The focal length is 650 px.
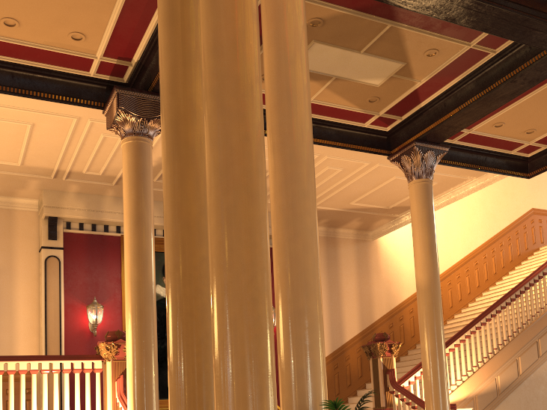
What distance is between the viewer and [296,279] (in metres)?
4.67

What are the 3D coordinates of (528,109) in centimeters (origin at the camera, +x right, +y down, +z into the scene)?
(364, -134, 978)

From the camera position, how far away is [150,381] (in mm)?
7096

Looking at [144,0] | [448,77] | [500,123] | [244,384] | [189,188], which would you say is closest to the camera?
[244,384]

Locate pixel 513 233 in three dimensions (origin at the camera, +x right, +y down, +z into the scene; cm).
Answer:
(652, 77, 1778)

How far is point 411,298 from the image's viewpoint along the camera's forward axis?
1557 cm

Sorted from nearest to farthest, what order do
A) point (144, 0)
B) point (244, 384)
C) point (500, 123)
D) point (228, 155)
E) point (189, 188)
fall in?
point (244, 384) → point (228, 155) → point (189, 188) → point (144, 0) → point (500, 123)

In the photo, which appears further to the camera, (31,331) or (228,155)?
(31,331)

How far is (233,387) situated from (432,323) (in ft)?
20.8

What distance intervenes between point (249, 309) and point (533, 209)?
16613 millimetres

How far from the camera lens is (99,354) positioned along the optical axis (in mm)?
8376

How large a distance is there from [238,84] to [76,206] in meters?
8.84

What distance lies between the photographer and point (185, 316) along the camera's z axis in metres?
4.21

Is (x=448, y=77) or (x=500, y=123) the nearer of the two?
(x=448, y=77)

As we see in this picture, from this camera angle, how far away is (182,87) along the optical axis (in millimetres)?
4731

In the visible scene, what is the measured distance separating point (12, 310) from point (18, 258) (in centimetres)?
95

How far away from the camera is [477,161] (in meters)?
11.0

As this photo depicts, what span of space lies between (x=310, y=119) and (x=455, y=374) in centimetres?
824

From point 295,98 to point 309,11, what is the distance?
8.36 ft

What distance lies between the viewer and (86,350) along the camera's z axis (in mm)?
11645

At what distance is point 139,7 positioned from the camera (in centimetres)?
716

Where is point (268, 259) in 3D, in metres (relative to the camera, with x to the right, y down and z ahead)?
(-0.03, 0.31, 3.68)
